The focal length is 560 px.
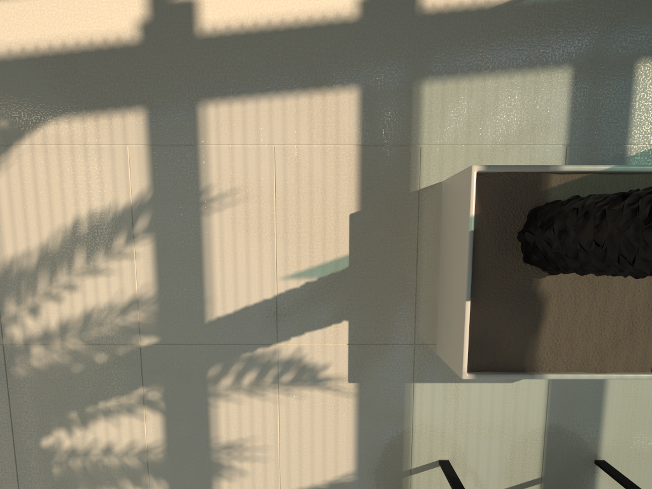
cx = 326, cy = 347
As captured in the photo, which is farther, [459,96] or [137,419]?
[137,419]

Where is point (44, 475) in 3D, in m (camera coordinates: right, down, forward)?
(-1.76, 0.80, 3.48)

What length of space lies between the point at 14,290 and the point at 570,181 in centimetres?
307

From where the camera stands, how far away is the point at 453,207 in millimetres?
2875

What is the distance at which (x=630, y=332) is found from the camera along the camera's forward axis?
269 centimetres

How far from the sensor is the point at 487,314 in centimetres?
267

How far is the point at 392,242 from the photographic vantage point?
3212mm

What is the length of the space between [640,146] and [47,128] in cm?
332

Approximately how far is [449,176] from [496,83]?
21.6 inches

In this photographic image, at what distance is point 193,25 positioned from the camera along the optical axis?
3.00m

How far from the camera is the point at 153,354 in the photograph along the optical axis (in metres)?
3.33

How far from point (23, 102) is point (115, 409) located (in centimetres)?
180

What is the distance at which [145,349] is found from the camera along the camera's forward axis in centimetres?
333

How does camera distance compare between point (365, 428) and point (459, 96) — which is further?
point (365, 428)

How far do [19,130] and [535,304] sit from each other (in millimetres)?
2927

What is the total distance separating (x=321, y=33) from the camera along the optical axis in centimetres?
301

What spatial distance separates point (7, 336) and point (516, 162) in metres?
3.13

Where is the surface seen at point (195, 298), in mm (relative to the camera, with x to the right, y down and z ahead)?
(-767, -288, 3272)

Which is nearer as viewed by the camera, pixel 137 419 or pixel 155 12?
pixel 155 12

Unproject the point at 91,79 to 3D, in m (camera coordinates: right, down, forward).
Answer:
(-1.29, -1.48, 3.05)

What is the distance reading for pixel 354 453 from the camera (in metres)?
3.45
